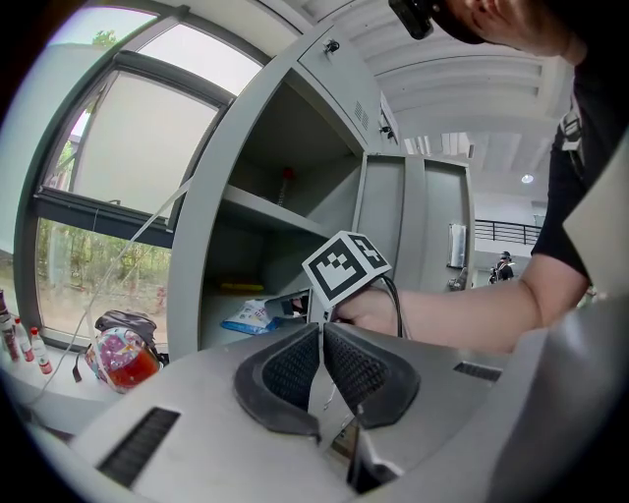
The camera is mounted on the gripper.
Of the surface at (287, 341) and the surface at (391, 298), which lies nearer to the camera?
Answer:
The surface at (287, 341).
Of the surface at (311, 328) and the surface at (450, 230), which lies nearer to the camera?
Answer:
The surface at (311, 328).
Of the surface at (302, 225) and the surface at (358, 168), which lies nearer to the camera?
Answer:
The surface at (302, 225).
I'd like the distance from the camera to the surface at (339, 239).
Answer:
Around 16.6 cm.
